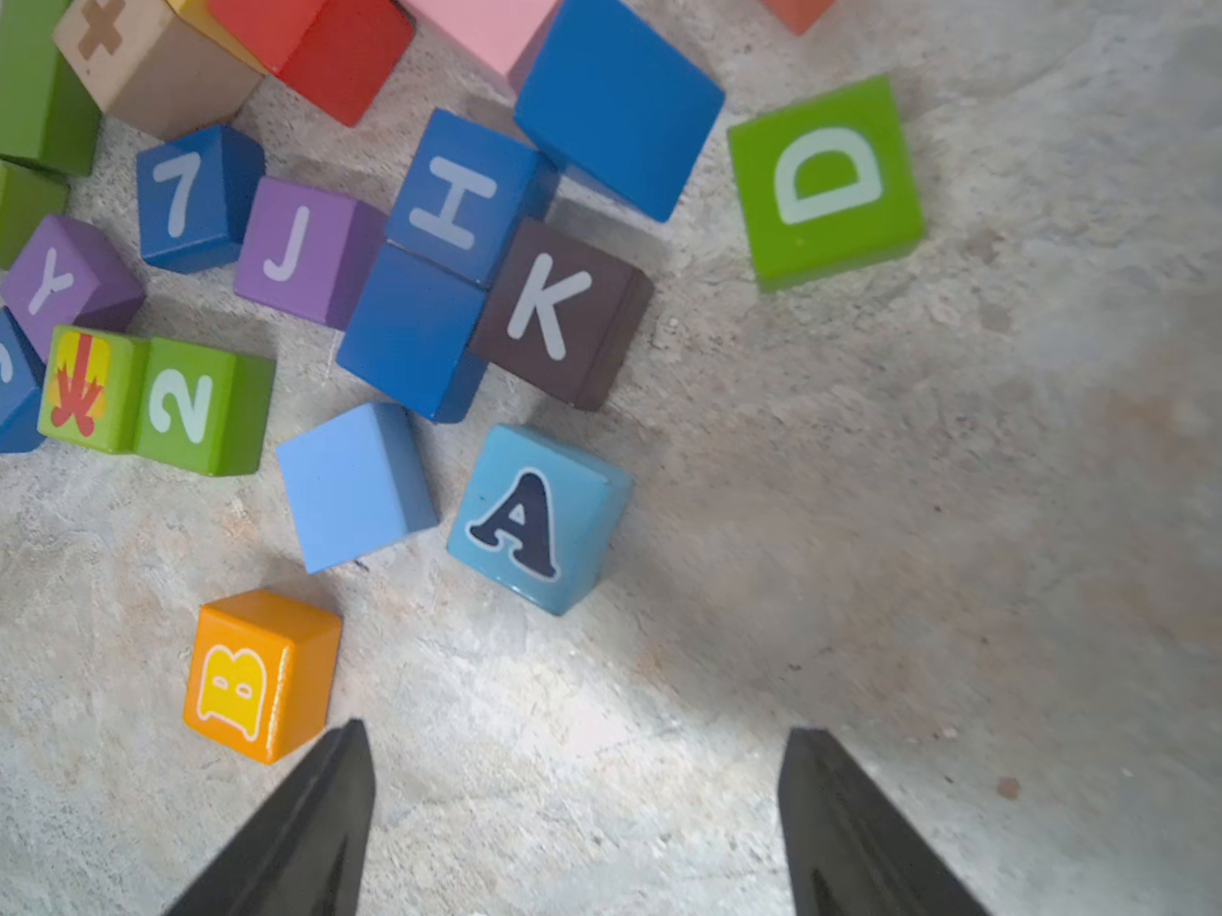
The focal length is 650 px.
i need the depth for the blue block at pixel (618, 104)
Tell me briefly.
Close to 134 mm.
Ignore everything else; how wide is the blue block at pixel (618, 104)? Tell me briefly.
Somewhere near 40 mm.
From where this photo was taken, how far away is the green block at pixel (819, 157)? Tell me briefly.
Close to 125 mm.
